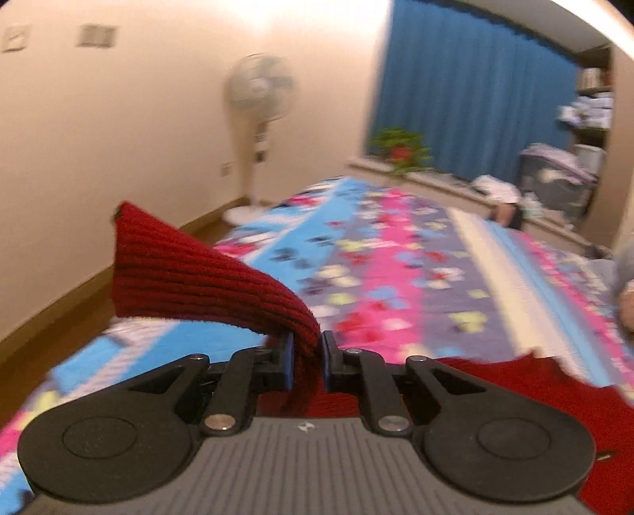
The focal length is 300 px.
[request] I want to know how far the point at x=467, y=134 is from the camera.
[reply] roughly 204.0 centimeters
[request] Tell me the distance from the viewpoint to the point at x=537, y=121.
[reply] roughly 175.0 centimeters
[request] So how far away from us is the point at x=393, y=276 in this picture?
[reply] roughly 60.3 centimeters
